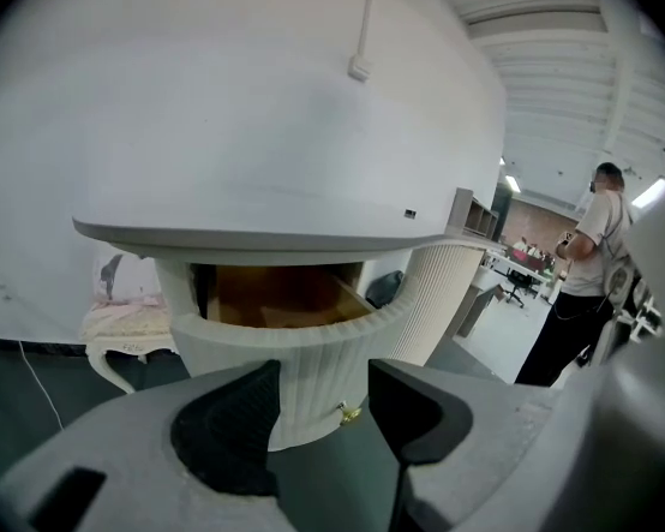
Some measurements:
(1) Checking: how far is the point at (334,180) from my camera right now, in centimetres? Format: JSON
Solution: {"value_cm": 72.1}
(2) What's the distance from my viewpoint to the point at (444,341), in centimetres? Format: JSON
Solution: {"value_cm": 117.4}
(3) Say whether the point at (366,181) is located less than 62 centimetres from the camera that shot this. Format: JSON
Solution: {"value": false}
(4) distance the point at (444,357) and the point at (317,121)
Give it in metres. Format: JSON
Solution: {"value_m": 1.461}
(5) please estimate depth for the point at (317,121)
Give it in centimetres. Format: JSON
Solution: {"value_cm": 58.7}
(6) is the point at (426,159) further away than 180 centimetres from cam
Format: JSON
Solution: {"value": false}
